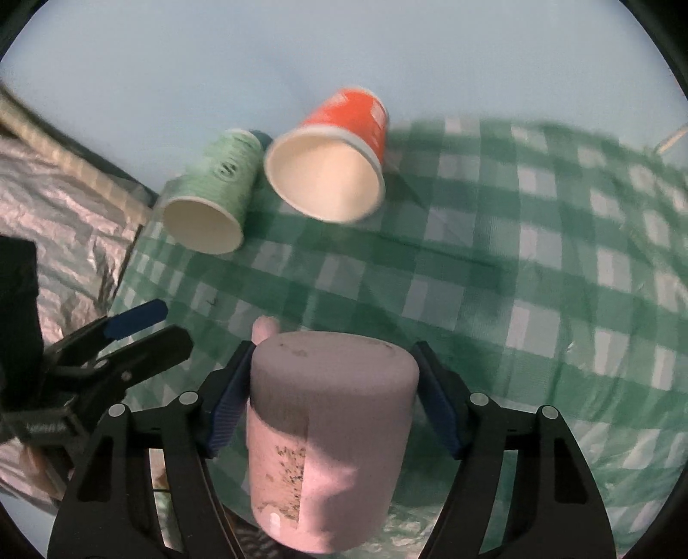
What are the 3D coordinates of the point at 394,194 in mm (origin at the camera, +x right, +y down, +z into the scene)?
(49, -69, 203)

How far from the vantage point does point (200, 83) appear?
221 millimetres

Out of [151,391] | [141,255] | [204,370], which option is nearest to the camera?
[204,370]

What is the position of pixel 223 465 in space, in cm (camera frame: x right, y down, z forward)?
(-9.5, 15.9, 17.3)

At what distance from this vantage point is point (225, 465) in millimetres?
172

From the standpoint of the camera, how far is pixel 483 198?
0.170 metres

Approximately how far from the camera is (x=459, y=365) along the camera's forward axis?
139mm

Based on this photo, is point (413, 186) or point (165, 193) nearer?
point (413, 186)

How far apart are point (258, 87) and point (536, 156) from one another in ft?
0.934

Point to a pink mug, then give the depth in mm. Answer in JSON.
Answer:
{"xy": [331, 430], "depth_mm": 71}

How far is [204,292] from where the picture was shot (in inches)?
9.95

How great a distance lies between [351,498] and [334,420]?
35mm

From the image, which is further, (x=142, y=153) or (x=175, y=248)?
(x=142, y=153)

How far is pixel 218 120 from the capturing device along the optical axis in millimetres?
283

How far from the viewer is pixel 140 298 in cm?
31.9

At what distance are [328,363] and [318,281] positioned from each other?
12.1 centimetres

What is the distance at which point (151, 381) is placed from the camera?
0.248 meters

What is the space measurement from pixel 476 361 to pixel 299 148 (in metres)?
0.186
